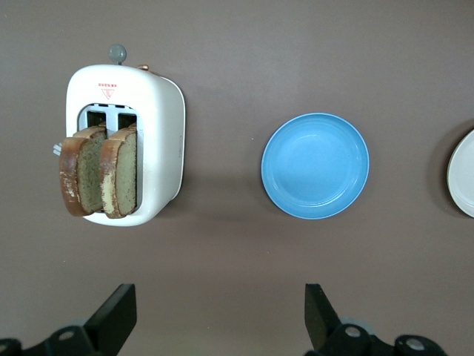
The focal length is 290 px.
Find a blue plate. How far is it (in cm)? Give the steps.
Location: (315, 161)
Edges: (261, 166), (368, 166)
Span in pixels = 368 - 261 = 107 px
Physical span ≈ 19.7 cm
Distance from the camera = focal length × physical span / span in pixels = 290 × 19.7 / 107 = 53.4 cm
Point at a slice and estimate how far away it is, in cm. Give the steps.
Location: (79, 156)
Edges: (78, 216), (83, 130)
Span in pixels = √((83 - 78)² + (216 - 130)²) = 86 px
Physical span ≈ 10.4 cm
Distance from the camera = focal length × physical span / span in pixels = 290 × 10.4 / 86 = 35.1 cm
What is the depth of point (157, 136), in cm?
39.0
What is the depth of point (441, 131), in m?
0.53
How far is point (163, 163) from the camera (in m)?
0.41
